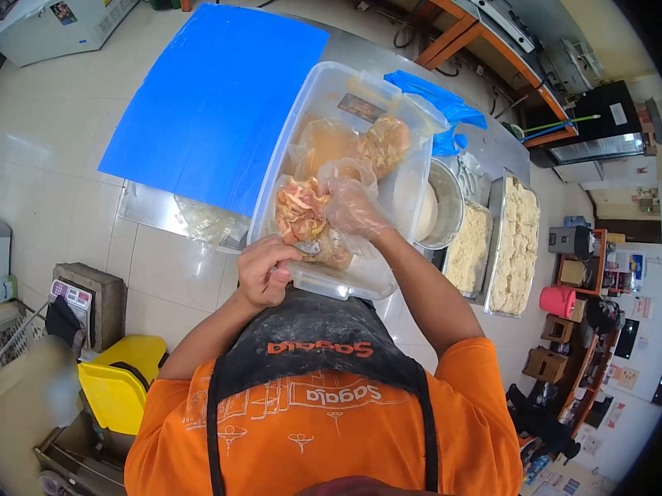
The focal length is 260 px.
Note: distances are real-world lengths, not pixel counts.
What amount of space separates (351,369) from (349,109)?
530mm

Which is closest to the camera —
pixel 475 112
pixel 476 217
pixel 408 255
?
pixel 408 255

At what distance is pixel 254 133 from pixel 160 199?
27.8cm

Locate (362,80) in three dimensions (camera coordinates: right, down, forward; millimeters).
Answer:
(71, -329, 423)

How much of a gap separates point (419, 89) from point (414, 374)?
2.544 feet

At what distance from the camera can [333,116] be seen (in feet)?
1.862

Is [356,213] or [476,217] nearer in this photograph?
[356,213]

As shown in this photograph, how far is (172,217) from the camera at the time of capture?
0.521 m

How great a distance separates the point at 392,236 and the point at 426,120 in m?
0.270

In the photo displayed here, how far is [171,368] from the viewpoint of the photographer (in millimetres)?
325

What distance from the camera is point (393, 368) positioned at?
0.825 feet

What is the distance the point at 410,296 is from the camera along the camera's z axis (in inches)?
15.11

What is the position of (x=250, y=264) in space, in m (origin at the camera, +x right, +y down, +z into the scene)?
(-0.098, 0.021, 0.299)

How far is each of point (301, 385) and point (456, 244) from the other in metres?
0.670

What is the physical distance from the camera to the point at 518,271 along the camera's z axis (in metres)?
0.756

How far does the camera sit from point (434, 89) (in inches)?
25.79

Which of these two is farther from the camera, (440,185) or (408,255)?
(440,185)

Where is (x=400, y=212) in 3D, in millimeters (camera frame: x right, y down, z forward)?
(142, -71, 504)

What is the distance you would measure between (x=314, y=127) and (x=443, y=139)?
0.433 metres

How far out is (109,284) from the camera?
94.7cm

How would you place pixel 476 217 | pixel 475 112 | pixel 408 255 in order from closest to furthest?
pixel 408 255 → pixel 475 112 → pixel 476 217

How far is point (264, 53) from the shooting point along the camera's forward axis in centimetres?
49.2

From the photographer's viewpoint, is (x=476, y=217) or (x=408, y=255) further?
(x=476, y=217)
